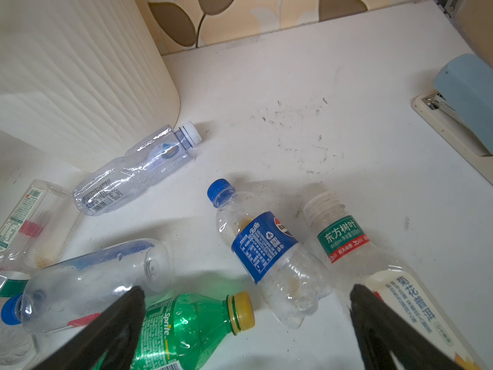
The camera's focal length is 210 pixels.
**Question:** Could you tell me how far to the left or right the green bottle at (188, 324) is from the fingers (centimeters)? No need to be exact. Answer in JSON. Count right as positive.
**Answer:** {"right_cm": -5}

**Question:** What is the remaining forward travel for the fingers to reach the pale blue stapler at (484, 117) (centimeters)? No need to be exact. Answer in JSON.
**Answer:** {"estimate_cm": 16}

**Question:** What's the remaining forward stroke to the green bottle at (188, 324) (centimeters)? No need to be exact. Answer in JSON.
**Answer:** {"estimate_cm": 5}

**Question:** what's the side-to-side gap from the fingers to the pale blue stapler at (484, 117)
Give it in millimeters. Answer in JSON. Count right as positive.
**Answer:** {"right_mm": 248}

